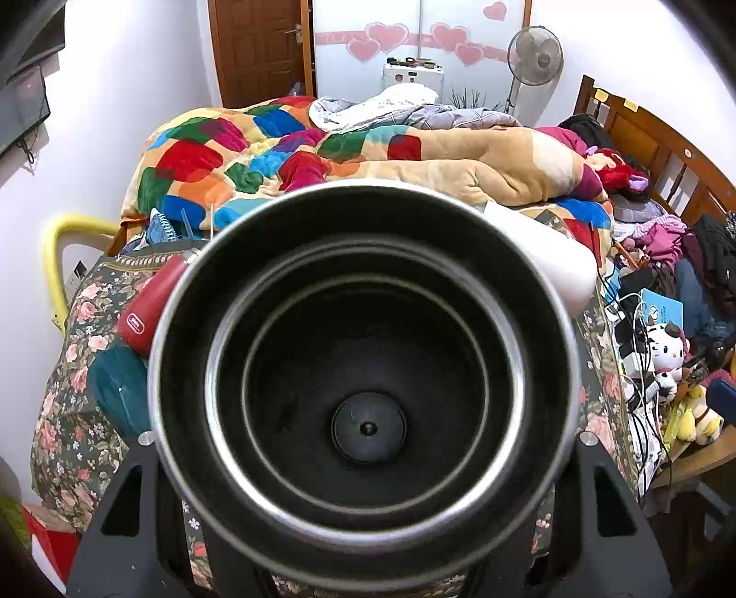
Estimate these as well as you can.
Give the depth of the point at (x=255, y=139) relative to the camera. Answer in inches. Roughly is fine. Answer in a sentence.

In camera coordinates, the point at (x=255, y=139) has a depth of 27in.

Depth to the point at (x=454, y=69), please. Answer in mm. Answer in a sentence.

From the viewpoint of this photo, the point at (x=454, y=69) is 1421mm away.

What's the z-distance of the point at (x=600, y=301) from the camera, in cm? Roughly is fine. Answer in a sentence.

Looking through the camera, the point at (x=600, y=301) is about 33cm away.

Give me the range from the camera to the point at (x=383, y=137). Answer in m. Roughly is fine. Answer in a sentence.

The point at (x=383, y=137) appears at a camera distance of 0.62m.

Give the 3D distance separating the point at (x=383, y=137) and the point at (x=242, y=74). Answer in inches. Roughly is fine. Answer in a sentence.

Going straight from the point at (x=383, y=137) to the point at (x=242, y=74) covers 88in.

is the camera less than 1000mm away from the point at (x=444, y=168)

Yes.

